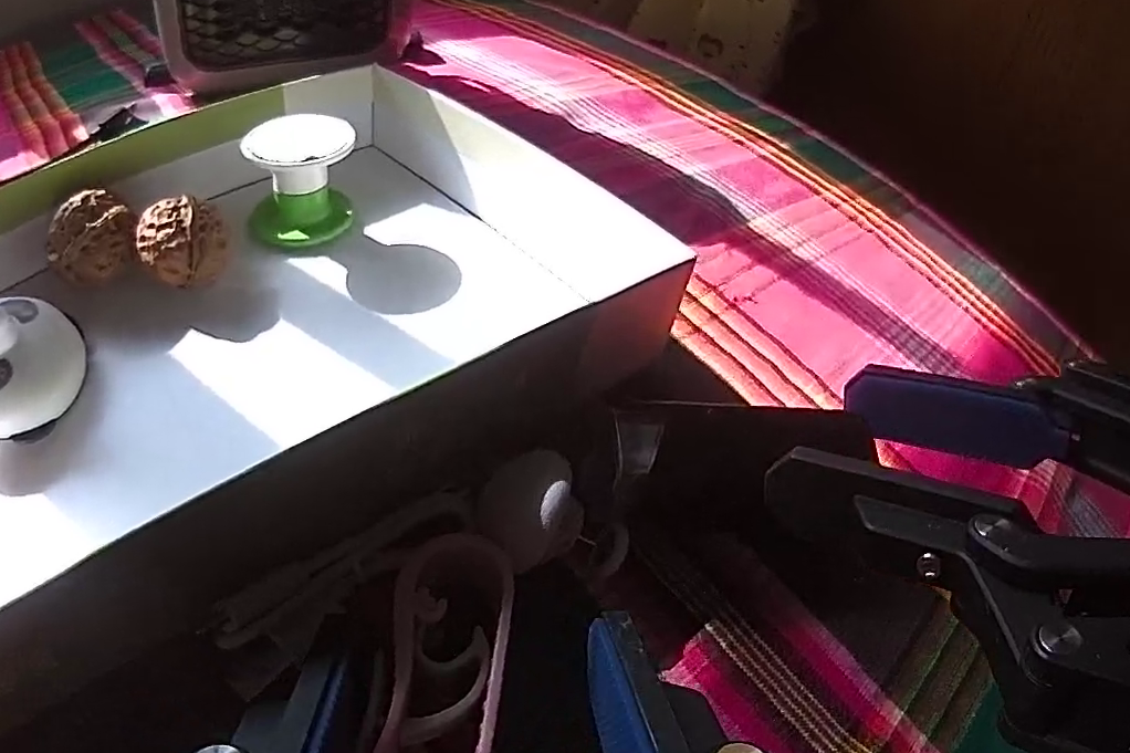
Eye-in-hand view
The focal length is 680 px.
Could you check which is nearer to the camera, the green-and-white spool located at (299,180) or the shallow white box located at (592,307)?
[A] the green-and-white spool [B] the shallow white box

B

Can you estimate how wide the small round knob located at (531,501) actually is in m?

0.020 metres

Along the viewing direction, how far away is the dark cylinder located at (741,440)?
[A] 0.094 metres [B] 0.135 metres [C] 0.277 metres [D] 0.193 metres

B

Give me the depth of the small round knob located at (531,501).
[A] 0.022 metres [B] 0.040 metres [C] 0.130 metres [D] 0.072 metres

C

